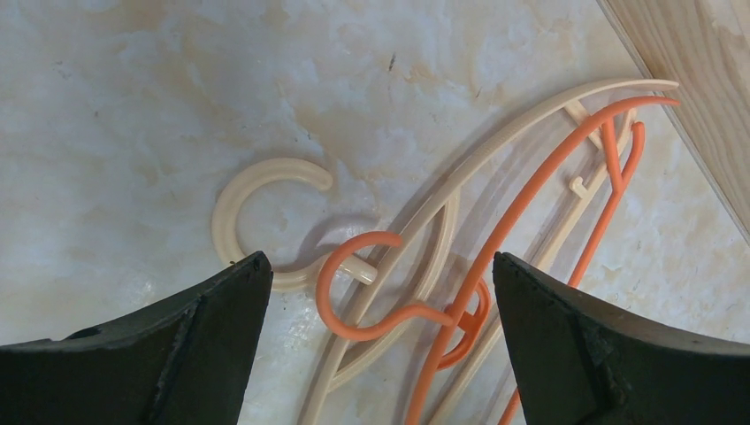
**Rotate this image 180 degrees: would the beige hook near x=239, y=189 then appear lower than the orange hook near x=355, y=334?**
yes

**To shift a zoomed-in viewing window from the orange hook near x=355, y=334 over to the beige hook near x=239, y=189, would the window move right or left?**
left

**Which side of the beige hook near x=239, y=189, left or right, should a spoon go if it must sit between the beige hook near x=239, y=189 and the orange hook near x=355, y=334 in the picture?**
right

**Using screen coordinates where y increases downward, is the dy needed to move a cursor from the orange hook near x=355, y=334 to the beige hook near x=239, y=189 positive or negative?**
negative

